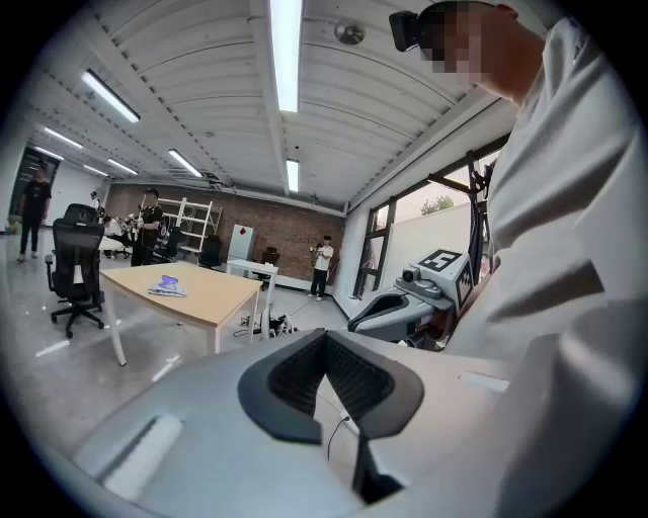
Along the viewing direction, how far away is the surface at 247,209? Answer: 4.54 m
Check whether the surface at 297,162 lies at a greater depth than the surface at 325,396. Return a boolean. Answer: True
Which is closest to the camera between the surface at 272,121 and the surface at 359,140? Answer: The surface at 272,121
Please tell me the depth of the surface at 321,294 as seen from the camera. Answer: 4.42 m
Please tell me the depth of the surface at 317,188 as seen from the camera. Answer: 4.02 m
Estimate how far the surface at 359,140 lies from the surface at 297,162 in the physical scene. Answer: 1.06 m
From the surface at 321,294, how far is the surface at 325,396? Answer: 3.31 m
